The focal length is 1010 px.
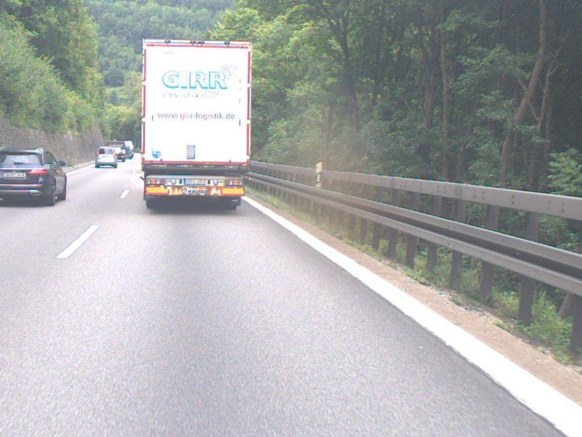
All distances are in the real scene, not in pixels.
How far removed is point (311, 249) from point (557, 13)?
13276mm

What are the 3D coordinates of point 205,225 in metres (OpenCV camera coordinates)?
(-1.73, 0.13, 20.40)

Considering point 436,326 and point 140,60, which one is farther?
point 140,60

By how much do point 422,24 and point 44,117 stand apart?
113ft

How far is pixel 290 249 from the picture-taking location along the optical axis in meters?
15.8

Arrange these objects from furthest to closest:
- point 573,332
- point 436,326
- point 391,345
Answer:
point 573,332 → point 436,326 → point 391,345

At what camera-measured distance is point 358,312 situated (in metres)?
9.90

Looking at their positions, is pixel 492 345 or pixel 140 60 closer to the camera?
pixel 492 345

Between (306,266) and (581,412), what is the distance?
7362 mm

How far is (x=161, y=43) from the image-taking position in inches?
892

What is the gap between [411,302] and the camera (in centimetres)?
1045

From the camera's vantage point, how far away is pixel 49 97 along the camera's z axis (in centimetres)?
6326

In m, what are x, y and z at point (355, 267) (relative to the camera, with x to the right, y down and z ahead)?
(0.83, 0.61, 13.46)

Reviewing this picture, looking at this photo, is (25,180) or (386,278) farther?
(25,180)

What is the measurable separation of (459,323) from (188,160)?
14.4 meters

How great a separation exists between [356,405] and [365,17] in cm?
3819

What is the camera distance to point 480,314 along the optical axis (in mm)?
9958

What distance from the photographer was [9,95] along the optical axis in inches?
1831

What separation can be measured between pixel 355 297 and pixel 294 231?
8.52 metres

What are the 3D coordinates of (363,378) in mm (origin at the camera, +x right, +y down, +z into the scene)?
(487, 1029, 7034)

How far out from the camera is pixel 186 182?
23.2 meters

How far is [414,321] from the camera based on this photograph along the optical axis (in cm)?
925

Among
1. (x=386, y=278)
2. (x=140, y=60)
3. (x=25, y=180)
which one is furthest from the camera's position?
(x=25, y=180)
